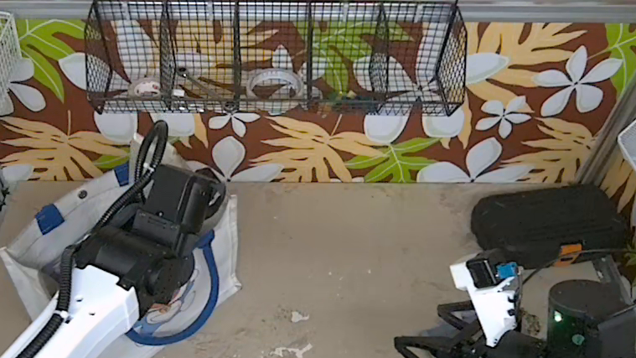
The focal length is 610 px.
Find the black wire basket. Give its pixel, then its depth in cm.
(168, 44), 98.6 cm
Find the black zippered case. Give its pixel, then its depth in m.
(597, 228), 1.104 m
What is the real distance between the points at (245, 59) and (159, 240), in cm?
50.3
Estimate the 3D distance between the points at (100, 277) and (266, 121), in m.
0.68
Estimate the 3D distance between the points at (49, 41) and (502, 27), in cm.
74.4
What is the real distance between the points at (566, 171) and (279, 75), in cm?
65.8
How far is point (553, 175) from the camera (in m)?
1.27
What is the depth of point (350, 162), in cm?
123.1
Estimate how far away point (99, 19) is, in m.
0.94
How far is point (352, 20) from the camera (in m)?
0.95
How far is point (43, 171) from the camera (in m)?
1.25
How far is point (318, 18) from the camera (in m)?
0.96
